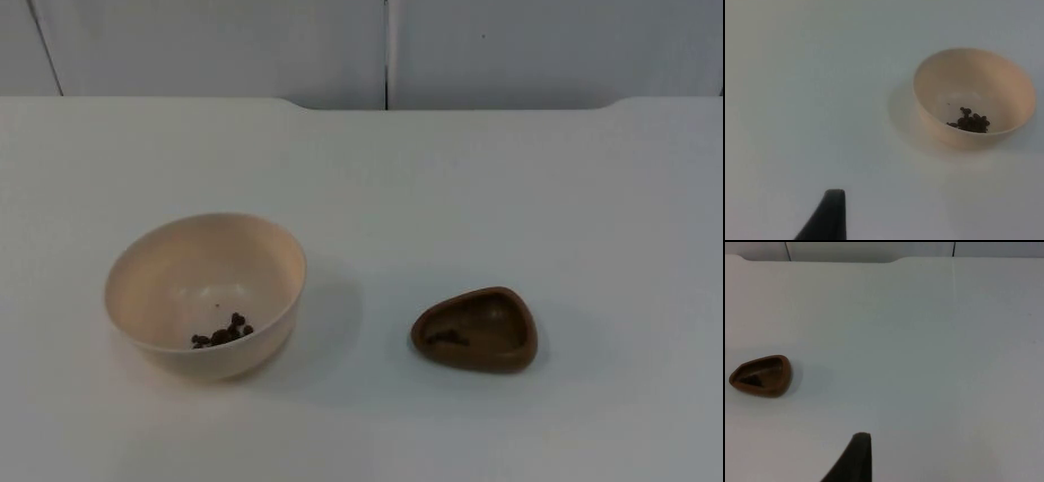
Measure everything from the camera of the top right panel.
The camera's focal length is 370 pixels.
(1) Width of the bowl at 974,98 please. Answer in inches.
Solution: 5.6 inches
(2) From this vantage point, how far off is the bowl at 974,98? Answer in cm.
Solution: 51.8 centimeters
